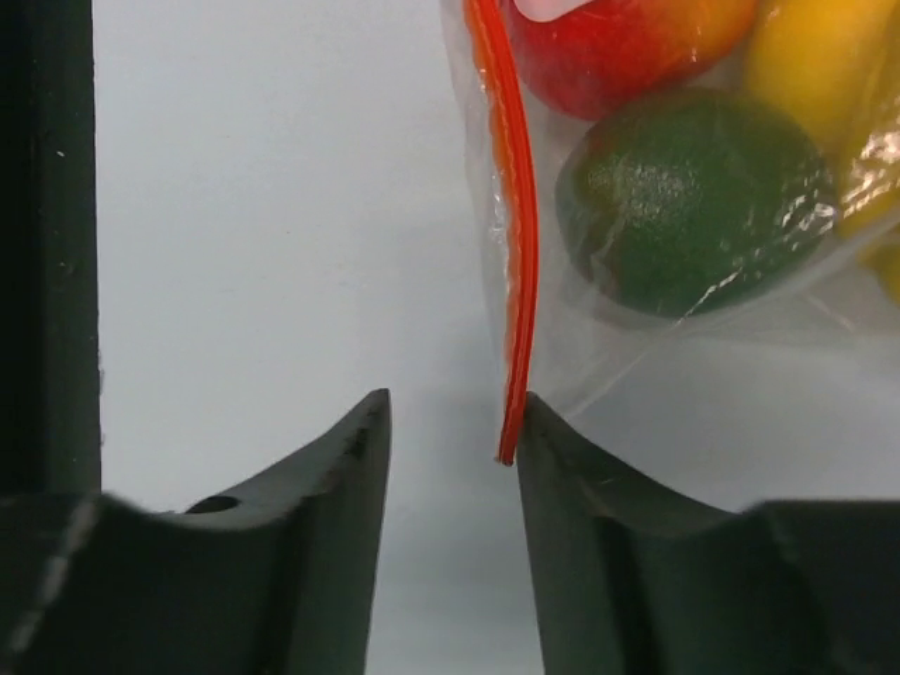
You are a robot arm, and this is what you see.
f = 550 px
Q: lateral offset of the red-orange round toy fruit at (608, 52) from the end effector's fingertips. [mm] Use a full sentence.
The arm's lateral step to align the jaws with the red-orange round toy fruit at (608, 52) is 42 millimeters to the right.
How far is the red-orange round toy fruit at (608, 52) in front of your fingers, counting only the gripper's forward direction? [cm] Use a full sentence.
The gripper's remaining advance to be level with the red-orange round toy fruit at (608, 52) is 7 centimeters.
